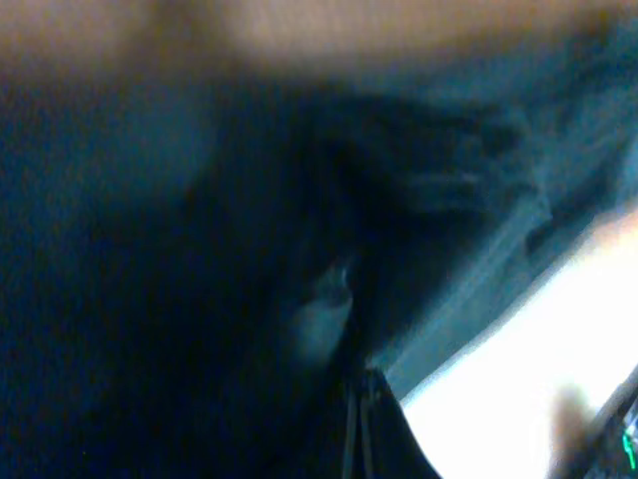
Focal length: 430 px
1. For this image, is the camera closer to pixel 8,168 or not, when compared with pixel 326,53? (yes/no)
yes
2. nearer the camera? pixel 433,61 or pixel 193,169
Pixel 193,169.
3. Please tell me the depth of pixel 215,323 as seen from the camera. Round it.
The camera is 12 cm from pixel 215,323.
